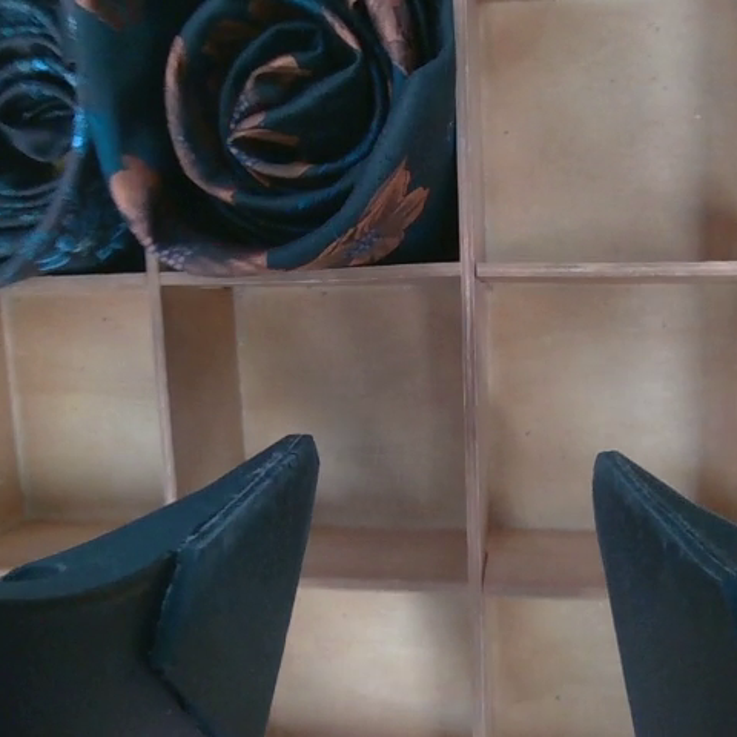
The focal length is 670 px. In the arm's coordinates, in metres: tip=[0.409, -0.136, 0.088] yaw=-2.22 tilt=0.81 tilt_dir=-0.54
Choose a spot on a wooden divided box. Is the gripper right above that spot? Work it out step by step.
Wooden divided box: at (469, 278)
Spot straight below the gripper: (472, 429)
Gap right in the image ~ -0.001 m
Gap up in the image ~ 0.042 m
Image right, in the arm's axes = (cos(yaw), sin(yaw)) = (cos(-2.22), sin(-2.22)) = (-0.605, -0.797)
Image up, in the arm's axes = (-sin(yaw), cos(yaw)) = (0.797, -0.605)
Move = gap right * image right + gap up * image up = -0.001 * (-0.605, -0.797) + 0.042 * (0.797, -0.605) = (0.034, -0.025) m
Goal = tip + move = (0.409, -0.136) + (0.034, -0.025) = (0.443, -0.161) m
Distance to move = sqrt(0.034**2 + (-0.025)**2) = 0.042 m
Lined up (within 0.02 m)? 0.042 >= 0.02, so no
